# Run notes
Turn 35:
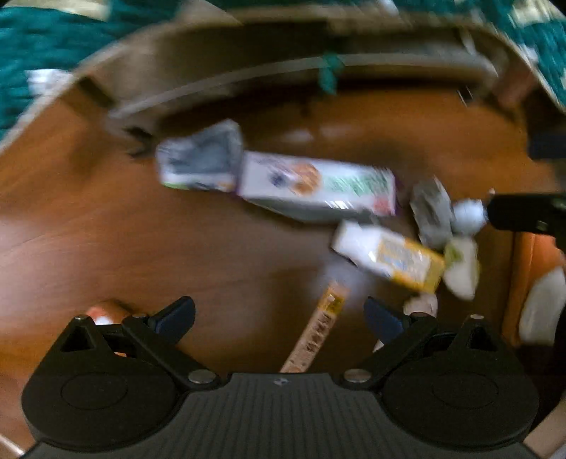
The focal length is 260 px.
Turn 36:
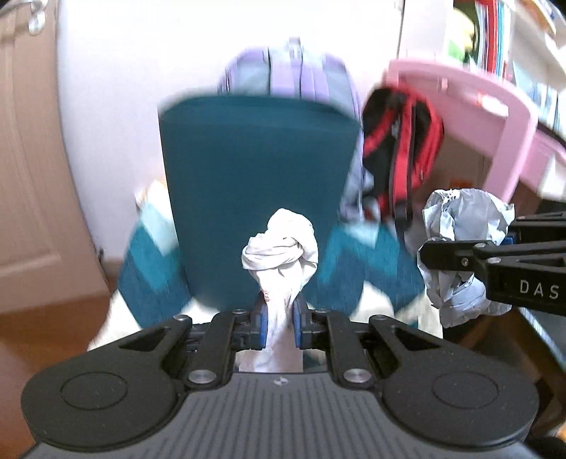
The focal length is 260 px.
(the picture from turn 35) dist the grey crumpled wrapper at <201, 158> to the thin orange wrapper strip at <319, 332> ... 25.7 cm
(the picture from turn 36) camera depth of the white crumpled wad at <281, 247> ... 14.6 cm
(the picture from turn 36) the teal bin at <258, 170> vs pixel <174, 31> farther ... Pixel <174, 31>
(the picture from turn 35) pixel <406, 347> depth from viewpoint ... 6.9 cm
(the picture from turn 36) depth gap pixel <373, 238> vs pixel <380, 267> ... 7.8 cm
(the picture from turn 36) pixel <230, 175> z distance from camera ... 24.5 cm
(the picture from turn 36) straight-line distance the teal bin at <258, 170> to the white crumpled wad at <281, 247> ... 12.1 cm
